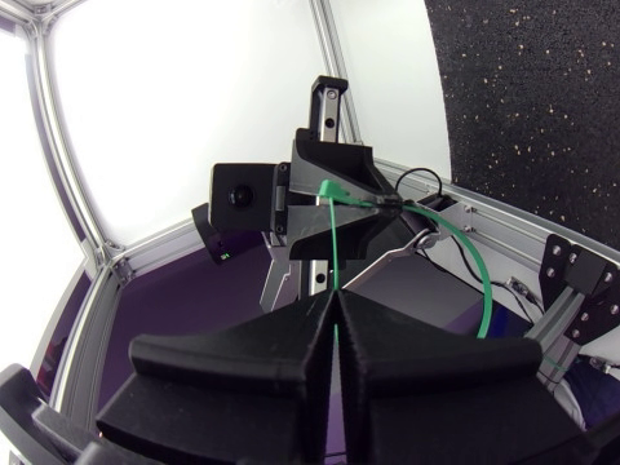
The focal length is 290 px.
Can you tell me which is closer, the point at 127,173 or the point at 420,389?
the point at 420,389

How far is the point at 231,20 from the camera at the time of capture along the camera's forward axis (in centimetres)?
57.0

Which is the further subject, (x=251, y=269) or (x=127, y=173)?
(x=251, y=269)

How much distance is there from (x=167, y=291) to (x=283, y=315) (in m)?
2.580

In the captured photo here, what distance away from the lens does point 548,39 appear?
0.198m

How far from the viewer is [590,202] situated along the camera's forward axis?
0.238 metres

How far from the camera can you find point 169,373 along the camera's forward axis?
40mm

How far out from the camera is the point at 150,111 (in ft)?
1.953

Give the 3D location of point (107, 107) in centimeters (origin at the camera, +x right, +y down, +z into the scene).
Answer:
(-50.4, -29.1, 54.5)

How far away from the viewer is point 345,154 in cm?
16.7

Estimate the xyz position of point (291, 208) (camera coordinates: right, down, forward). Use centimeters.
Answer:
(-1.0, -1.3, 16.3)

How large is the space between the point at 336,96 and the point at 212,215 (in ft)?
0.373

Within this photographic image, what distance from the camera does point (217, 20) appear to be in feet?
1.833

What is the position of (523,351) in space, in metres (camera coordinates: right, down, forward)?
(0.035, 0.021, 0.037)

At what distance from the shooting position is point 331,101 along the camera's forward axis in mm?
175

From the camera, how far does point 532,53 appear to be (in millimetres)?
230

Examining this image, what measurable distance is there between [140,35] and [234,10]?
0.245 meters

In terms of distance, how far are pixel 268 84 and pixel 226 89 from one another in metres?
0.107

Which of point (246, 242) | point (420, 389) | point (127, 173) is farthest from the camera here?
point (127, 173)

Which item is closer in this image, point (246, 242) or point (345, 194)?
point (345, 194)

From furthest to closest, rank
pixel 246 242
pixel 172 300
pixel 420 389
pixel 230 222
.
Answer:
1. pixel 172 300
2. pixel 246 242
3. pixel 230 222
4. pixel 420 389

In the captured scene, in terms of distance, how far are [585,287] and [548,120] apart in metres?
0.212

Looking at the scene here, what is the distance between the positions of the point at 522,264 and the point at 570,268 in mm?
102
